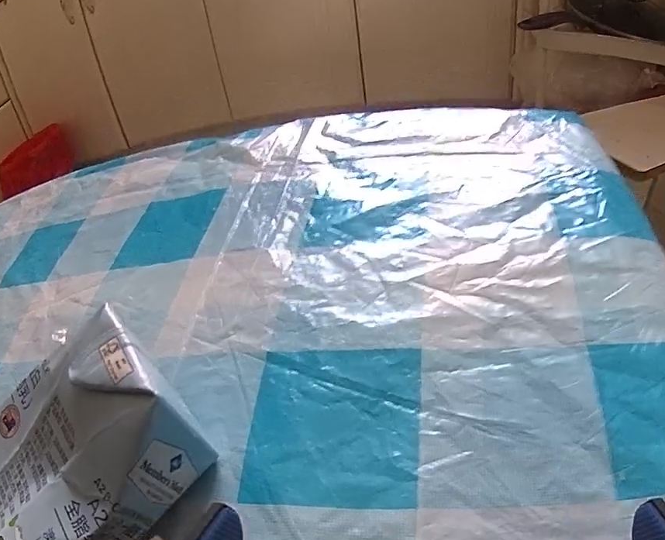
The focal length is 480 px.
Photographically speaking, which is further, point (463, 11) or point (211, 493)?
point (463, 11)

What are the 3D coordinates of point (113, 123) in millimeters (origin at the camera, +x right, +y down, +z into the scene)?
(-689, -477, 1328)

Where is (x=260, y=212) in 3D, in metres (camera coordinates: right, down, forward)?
(-0.037, -0.029, 0.238)

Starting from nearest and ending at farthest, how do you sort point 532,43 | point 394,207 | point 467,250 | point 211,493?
point 211,493 < point 467,250 < point 394,207 < point 532,43

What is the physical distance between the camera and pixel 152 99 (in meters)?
1.268

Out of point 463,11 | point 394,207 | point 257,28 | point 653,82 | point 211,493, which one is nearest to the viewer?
point 211,493

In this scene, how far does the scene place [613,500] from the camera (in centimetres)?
10.1

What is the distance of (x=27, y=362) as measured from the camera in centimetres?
20.3

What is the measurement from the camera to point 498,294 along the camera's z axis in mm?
167

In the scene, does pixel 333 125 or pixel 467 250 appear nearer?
pixel 467 250

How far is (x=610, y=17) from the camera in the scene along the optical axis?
756mm

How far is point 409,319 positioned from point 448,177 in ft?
0.308

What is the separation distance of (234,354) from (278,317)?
0.022 meters

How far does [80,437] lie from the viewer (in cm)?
11.2

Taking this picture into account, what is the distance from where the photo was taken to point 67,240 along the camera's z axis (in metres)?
0.277

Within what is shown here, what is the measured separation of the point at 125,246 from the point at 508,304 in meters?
0.201

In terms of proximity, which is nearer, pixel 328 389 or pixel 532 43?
pixel 328 389

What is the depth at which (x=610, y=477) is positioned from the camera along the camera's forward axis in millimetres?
107

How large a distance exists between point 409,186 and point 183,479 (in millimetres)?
166

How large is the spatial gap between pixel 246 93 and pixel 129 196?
1.044 meters

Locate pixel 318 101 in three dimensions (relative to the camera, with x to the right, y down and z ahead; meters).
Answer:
(-0.052, -0.451, 1.228)

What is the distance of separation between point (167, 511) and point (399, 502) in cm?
7.5

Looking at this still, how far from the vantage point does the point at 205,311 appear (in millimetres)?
195
